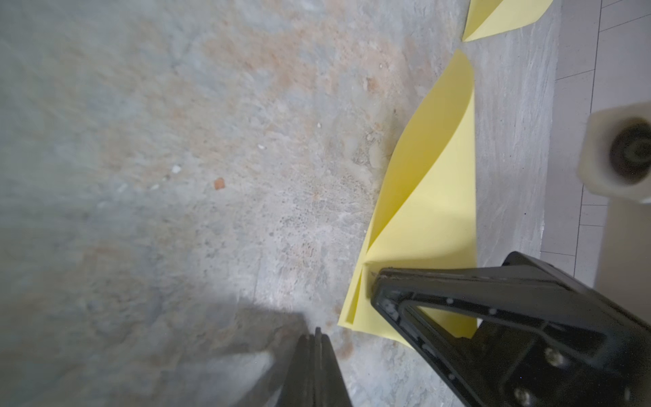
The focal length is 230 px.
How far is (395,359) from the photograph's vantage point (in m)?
0.13

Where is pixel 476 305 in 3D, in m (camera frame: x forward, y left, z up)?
(0.094, -0.066, -0.036)

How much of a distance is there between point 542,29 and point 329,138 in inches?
17.54

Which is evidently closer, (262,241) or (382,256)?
(262,241)

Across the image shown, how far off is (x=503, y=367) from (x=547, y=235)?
57.8cm

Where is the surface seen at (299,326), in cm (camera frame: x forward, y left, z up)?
(8.9, 0.7, -4.2)

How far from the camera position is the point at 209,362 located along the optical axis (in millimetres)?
69

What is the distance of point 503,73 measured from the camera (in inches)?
8.97

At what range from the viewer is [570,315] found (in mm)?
79

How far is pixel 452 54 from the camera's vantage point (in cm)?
15.5

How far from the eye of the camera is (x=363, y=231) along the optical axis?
0.358 feet

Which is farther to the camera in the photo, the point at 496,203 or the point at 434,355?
the point at 496,203

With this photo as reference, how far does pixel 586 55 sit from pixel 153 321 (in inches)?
28.44

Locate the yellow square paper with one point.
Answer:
(433,183)

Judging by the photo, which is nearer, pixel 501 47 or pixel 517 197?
pixel 501 47

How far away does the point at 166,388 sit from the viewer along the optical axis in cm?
6.3

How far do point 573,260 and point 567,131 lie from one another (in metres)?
0.25

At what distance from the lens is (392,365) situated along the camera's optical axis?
5.17 inches
